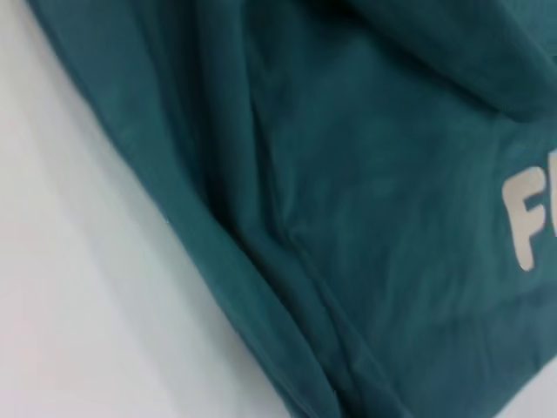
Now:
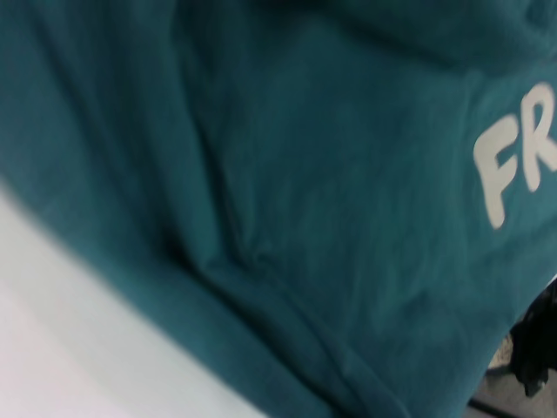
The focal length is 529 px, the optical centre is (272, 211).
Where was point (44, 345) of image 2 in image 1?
out of view
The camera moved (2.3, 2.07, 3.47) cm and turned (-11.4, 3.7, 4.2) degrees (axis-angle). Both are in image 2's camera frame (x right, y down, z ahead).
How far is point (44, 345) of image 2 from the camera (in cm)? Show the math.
In image 1: out of view, so can't triangulate
Estimated depth ≈ 15.8 cm
